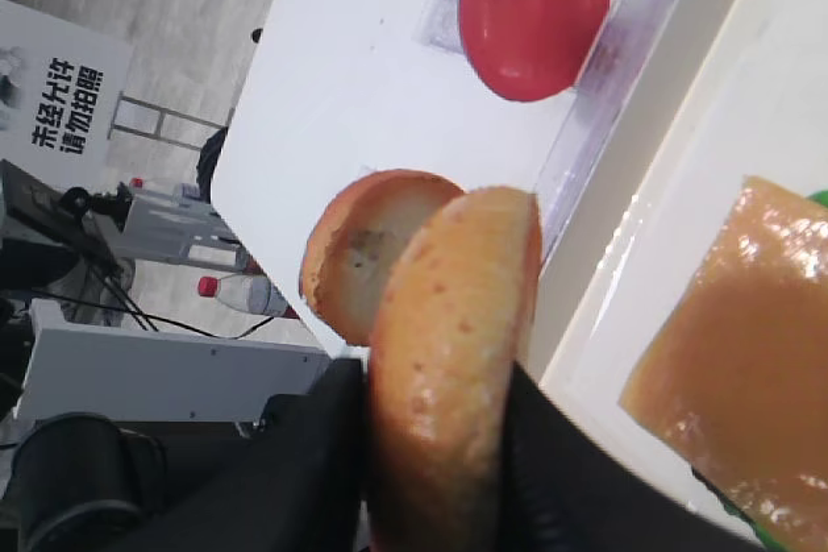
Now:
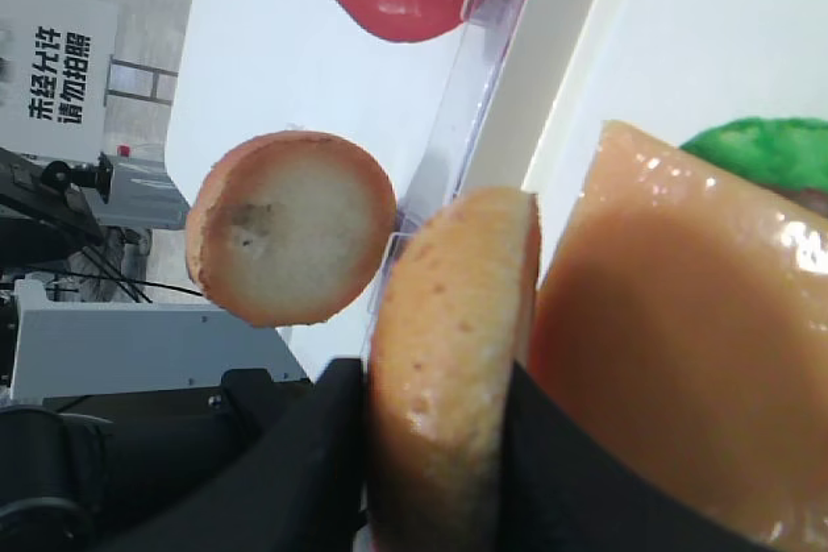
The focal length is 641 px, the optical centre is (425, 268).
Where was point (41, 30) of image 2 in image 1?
[55, 62]
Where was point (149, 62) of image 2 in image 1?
[154, 102]
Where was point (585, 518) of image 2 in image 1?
on the gripper
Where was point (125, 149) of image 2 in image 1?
[138, 181]
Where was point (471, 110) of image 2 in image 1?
[563, 164]
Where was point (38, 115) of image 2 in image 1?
[41, 142]
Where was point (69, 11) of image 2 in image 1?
[85, 46]
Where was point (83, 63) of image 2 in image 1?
[92, 97]
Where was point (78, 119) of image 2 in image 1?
[79, 149]
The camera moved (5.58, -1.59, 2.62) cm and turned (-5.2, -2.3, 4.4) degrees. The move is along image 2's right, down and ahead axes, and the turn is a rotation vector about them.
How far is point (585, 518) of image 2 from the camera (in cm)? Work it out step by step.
Same point in image 1: it moves with the camera, so can't triangulate
Depth: about 6.8 cm
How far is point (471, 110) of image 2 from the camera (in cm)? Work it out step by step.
Same point in image 1: (563, 164)
Lens distortion: small
With the camera's turn undone = (563, 164) rotated by (5.2, 2.3, -4.4) degrees = (582, 90)
Parallax in x = 582 - 471 = 111 px
Pixels from centre = 582 - 425 = 157 px
Depth = (focal length * move right - pixels from centre * move ahead) / parallax = (641 * 5.58 - 157 * 2.62) / 111 = (3576.78 - 411.34) / 111 = 3165.44 / 111 = 28.5 cm
